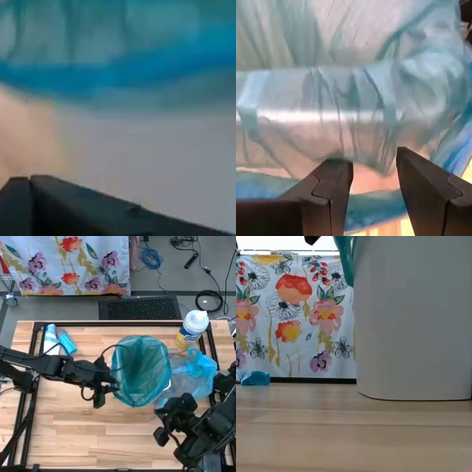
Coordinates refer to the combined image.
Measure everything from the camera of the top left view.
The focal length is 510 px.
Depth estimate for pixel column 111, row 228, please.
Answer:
3.0 in
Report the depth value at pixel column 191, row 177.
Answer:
17.0 in
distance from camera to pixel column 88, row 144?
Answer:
17.3 in
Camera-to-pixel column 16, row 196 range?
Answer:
3.6 in
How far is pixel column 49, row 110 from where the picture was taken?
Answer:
17.8 in
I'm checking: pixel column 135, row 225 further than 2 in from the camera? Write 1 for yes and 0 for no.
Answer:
1
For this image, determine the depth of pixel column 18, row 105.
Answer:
17.8 in
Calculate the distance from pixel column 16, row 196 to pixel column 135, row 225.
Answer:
1.0 in
